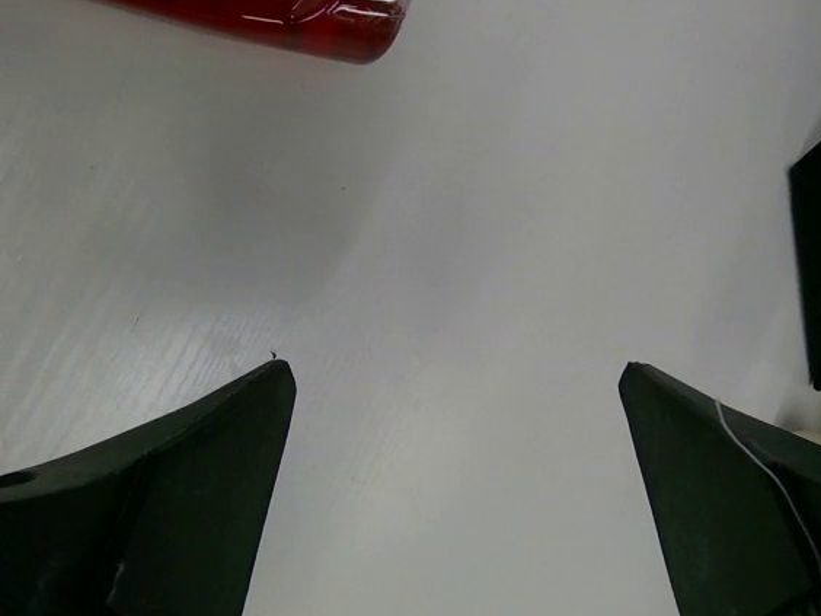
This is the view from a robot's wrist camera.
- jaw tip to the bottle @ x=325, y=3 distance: 5.2in
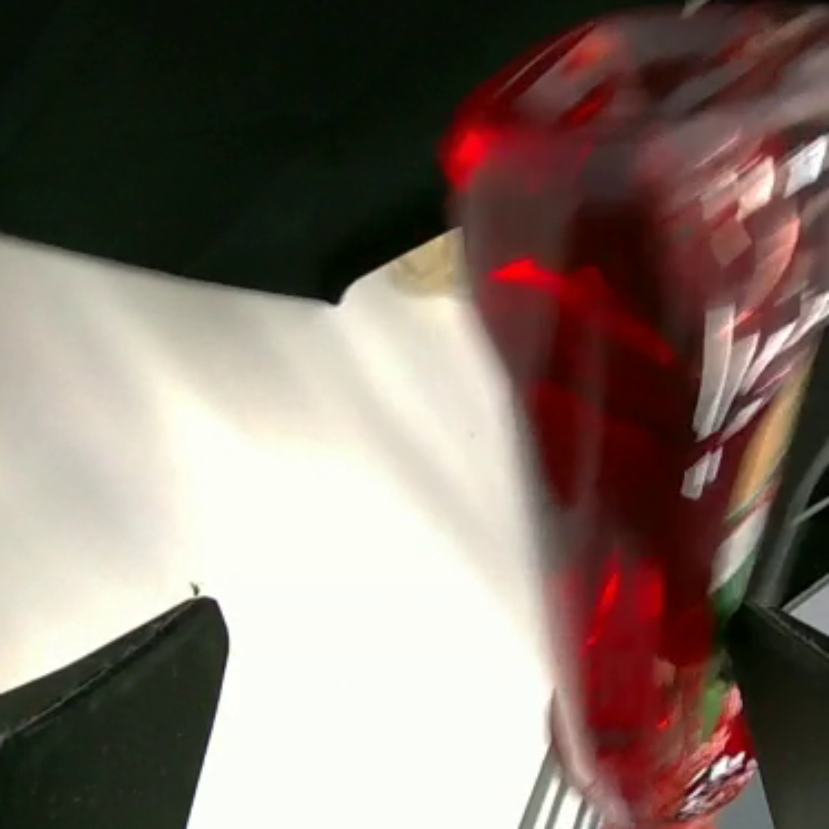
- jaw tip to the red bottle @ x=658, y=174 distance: 3.1in
